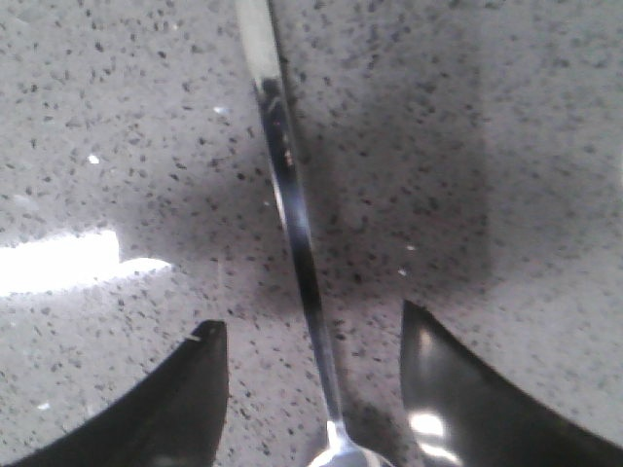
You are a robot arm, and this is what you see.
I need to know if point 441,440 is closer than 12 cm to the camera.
yes
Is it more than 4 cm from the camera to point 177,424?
yes
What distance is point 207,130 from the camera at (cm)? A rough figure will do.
About 14 cm.
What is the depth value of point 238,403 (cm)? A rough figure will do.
Approximately 16 cm.
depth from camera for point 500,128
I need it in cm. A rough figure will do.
The depth is 15 cm.
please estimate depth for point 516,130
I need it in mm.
148 mm, roughly.
